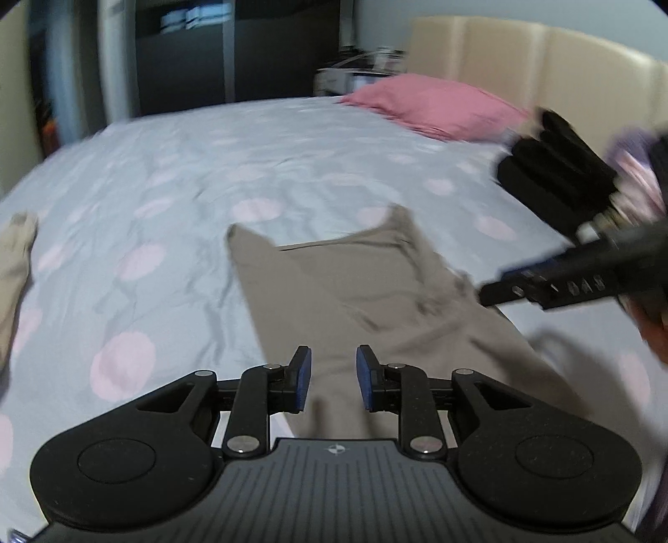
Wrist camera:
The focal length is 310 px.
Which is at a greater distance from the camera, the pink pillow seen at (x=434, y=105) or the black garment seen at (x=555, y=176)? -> The pink pillow
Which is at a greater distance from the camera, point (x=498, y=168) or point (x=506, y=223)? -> Point (x=498, y=168)
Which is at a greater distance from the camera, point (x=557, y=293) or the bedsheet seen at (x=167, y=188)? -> The bedsheet seen at (x=167, y=188)
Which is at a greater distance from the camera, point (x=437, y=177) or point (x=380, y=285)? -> Point (x=437, y=177)
